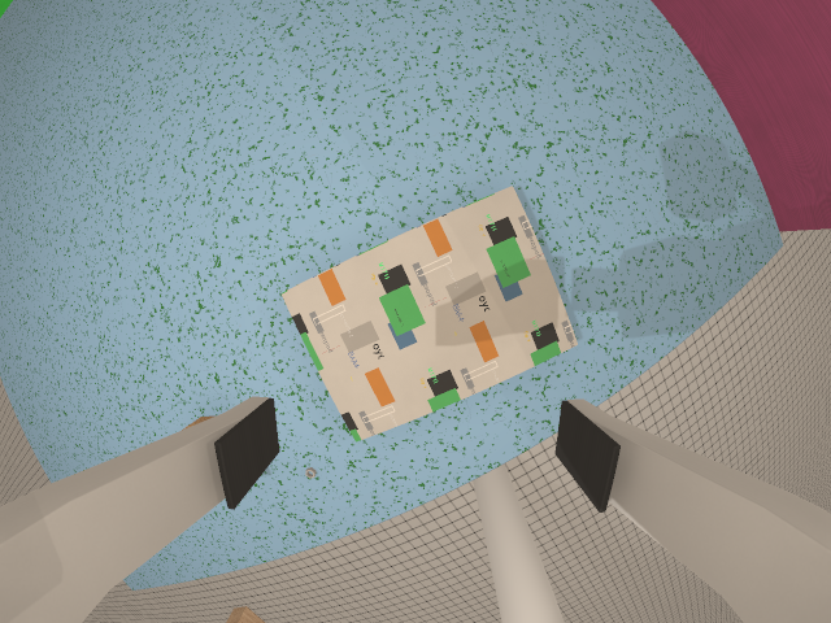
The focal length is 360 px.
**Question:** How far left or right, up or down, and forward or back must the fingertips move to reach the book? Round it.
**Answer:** right by 1 centimetre; up by 3 centimetres; forward by 16 centimetres

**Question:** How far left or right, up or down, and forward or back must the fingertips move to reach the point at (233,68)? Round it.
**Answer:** left by 19 centimetres; up by 28 centimetres; forward by 18 centimetres

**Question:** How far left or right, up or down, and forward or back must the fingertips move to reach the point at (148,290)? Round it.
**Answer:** left by 29 centimetres; up by 5 centimetres; forward by 19 centimetres

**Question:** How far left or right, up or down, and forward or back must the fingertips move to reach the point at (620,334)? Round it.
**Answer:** right by 19 centimetres; up by 1 centimetre; forward by 19 centimetres

